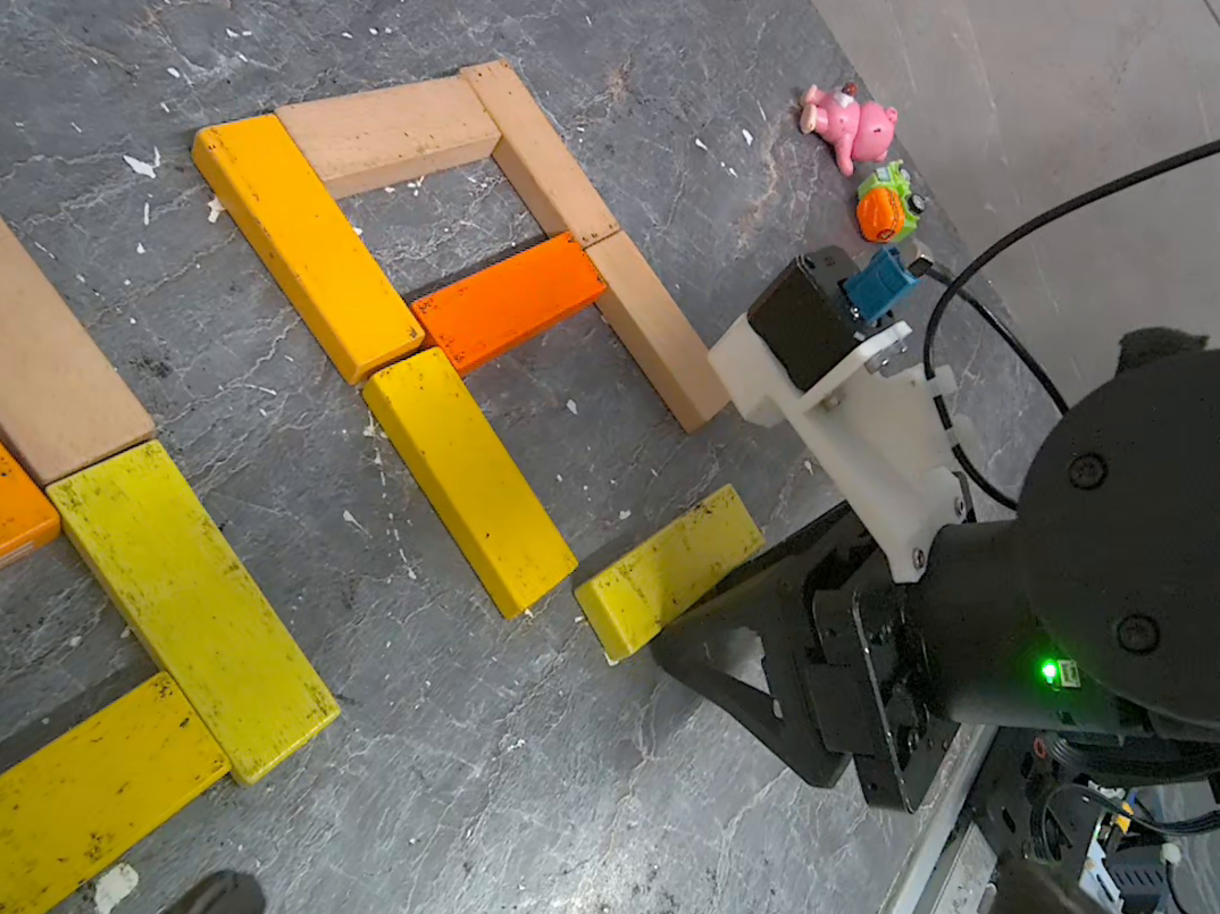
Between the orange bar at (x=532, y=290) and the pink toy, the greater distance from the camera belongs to the pink toy.
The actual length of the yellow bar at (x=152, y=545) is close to 0.088 metres.
